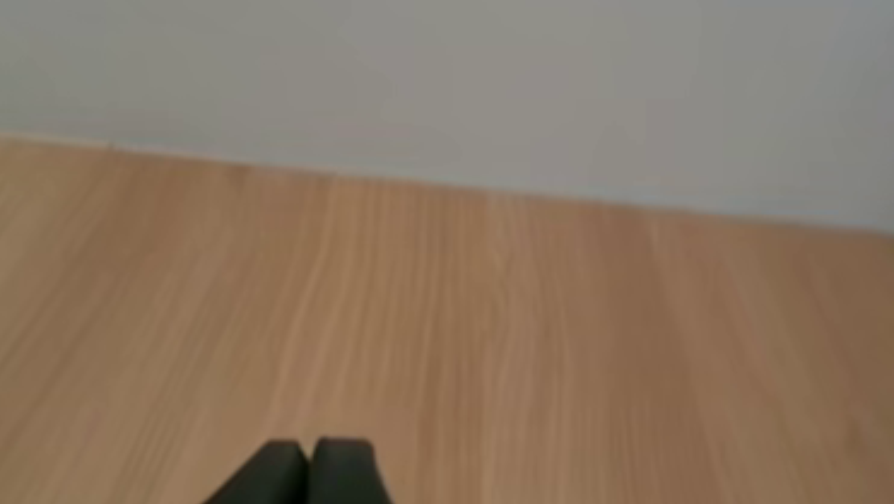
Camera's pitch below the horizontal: 32 degrees
